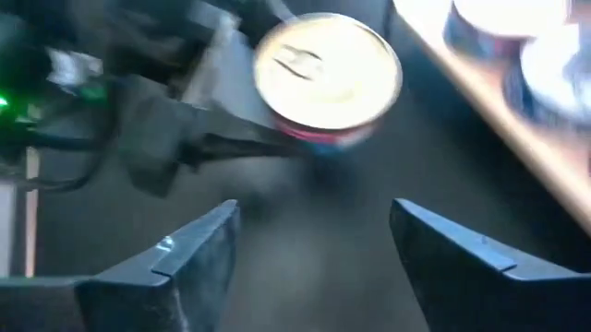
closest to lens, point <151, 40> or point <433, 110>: Point <151, 40>
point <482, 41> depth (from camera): 246 millimetres
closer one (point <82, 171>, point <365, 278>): Point <365, 278>
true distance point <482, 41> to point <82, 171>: 427 millimetres
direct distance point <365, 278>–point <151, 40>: 234 millimetres
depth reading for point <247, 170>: 315 millimetres
